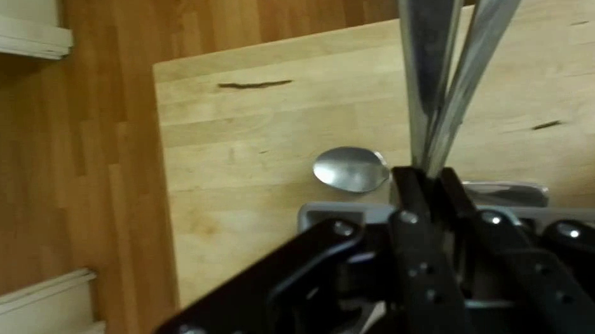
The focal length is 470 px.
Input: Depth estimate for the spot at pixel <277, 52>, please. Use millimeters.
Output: 451 millimeters
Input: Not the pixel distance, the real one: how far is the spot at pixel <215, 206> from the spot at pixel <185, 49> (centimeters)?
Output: 131.1 centimeters
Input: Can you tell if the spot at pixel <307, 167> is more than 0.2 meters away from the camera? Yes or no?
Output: yes
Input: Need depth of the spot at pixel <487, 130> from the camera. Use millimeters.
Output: 377 millimeters
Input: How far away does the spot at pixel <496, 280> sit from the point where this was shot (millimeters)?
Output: 102 millimeters
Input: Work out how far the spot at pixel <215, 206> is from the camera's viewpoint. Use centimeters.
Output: 49.6 centimeters
